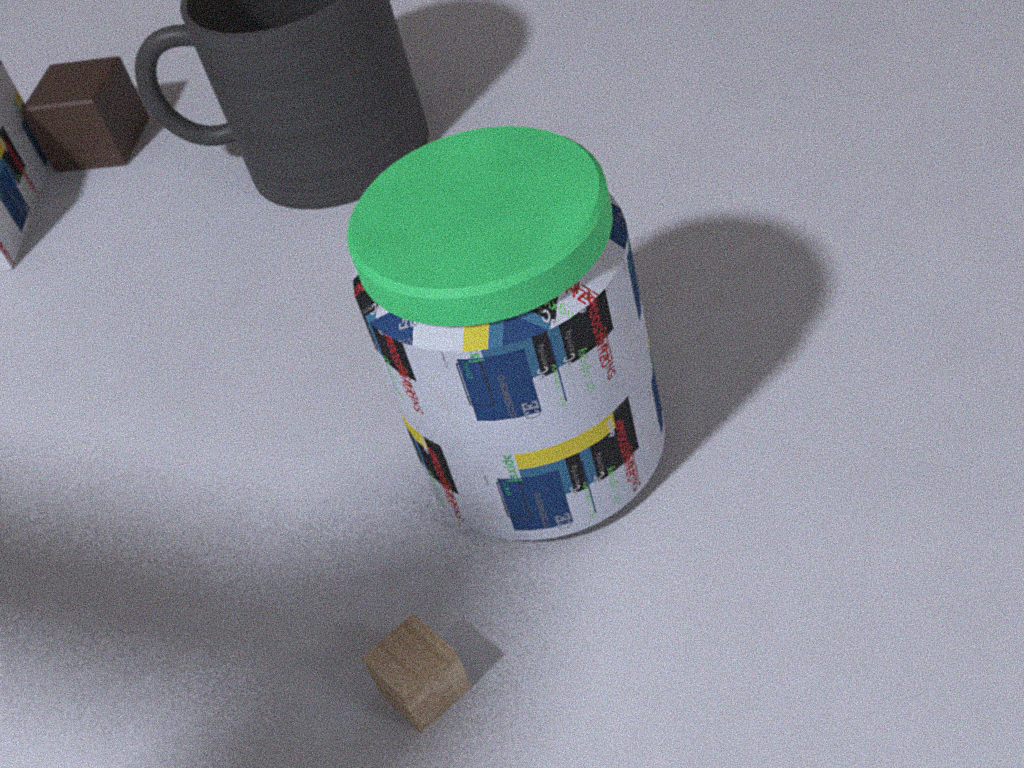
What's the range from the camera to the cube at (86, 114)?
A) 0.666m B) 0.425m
A)
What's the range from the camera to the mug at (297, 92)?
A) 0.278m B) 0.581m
B)
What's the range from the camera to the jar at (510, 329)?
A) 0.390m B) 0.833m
A)
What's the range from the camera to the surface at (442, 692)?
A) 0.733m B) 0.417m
B)
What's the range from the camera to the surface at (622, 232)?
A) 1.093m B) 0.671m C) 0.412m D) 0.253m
C)
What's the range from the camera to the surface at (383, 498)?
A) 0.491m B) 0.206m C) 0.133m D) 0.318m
A)
